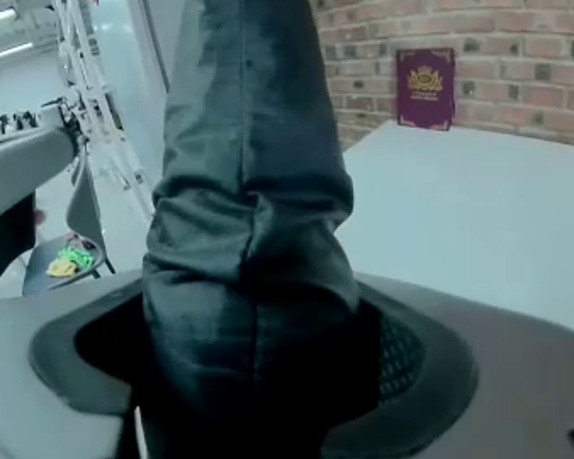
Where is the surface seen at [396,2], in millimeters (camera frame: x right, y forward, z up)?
(338, 509, 595)

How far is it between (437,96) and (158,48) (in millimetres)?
752

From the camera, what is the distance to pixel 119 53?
0.526m

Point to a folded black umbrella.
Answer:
[247,170]

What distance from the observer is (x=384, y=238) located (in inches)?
15.69

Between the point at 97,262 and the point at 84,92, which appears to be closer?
the point at 97,262

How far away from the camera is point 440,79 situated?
55.2 centimetres

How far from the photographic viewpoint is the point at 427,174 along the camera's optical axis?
1.662ft

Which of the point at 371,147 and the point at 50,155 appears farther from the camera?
the point at 371,147

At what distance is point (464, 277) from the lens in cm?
32.1

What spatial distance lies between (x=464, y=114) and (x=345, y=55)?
418 millimetres

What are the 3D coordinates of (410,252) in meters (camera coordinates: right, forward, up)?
(0.175, 0.369, -0.039)

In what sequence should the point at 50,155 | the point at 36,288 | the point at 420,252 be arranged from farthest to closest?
the point at 36,288 → the point at 420,252 → the point at 50,155

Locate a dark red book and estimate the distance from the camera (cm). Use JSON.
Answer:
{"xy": [425, 87], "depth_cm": 59.0}

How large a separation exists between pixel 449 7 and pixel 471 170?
1.394ft

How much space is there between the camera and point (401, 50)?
1.868 ft

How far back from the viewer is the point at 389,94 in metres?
0.714

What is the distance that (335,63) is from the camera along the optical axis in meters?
0.755

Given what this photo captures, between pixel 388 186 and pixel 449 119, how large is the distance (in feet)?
1.094
